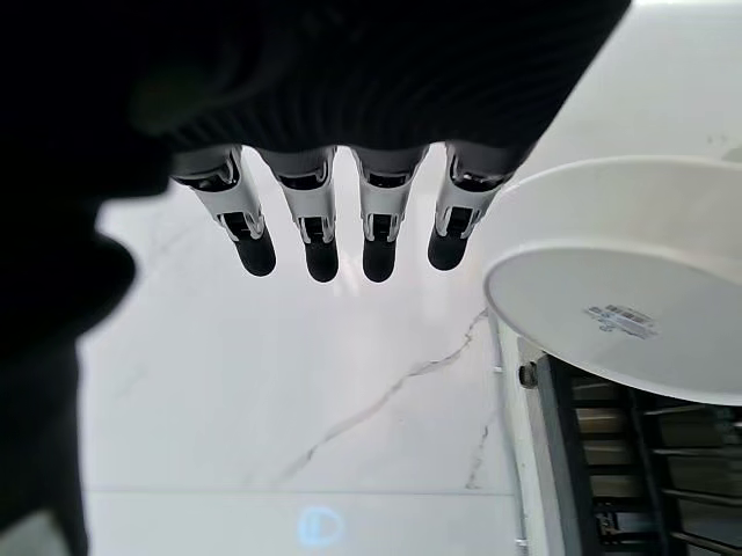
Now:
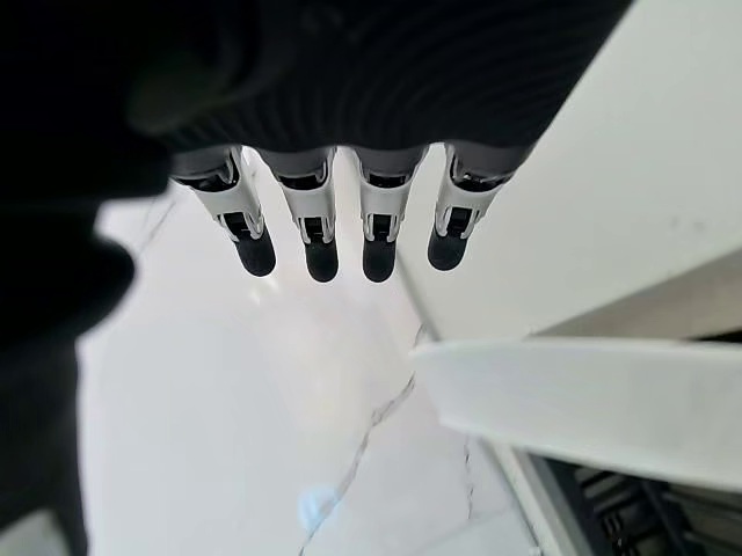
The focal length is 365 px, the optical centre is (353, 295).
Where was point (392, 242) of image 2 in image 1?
on the gripper
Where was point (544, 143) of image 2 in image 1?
[651, 100]
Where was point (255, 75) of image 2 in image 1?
on the gripper
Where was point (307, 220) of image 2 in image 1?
on the gripper
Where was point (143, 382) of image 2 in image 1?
[226, 270]
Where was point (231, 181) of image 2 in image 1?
on the gripper
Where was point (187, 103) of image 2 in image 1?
on the gripper
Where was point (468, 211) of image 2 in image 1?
on the gripper
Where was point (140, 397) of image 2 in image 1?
[219, 281]
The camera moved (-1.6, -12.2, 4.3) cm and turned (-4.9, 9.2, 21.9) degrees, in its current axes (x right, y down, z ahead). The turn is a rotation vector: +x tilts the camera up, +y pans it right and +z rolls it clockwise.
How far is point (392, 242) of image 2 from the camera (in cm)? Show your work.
Match in image 1: it moves with the camera, so can't triangulate
Depth by eye: about 13.6 cm
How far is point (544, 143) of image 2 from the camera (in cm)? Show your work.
Match in image 1: (651, 100)
Lens distortion: small
Without the rotation = (651, 100) rotated by (4.9, -9.2, -21.9) degrees = (487, -6)
Shift in y = -6 - 143 = -149 px
Pixels from centre = -6 - 295 = -301 px
Depth = (focal length * move down - pixels from centre * move ahead) / shift = (365 * (-12.2) - (-301) * 4.3) / (-149) = (-4453 - (-1294.3)) / (-149) = -3158.7 / (-149) = 21.2 cm
